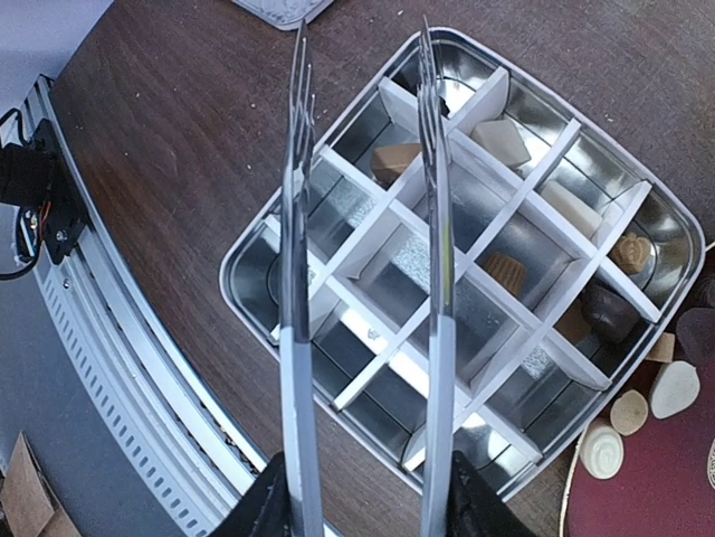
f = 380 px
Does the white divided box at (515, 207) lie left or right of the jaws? Right.
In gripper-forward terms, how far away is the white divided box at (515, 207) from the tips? The white divided box at (515, 207): 8.9 centimeters.
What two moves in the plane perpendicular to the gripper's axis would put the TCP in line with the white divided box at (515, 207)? It's 6.4 centimeters to the right and 4.8 centimeters up.
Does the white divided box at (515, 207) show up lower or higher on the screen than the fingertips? In the image, the white divided box at (515, 207) appears higher than the fingertips.
